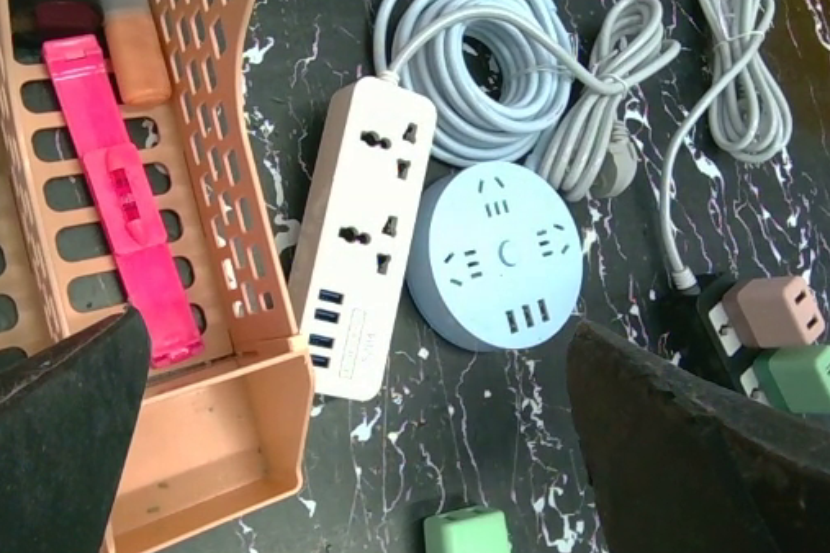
With the picture turned half a revolution, where would the green cube at column 464, row 532 lie relative to the gripper, left or right?
Left.

If this photo were mirrored horizontally, on which side of the gripper would the green cube at column 464, row 532 appear, left or right?
Left.

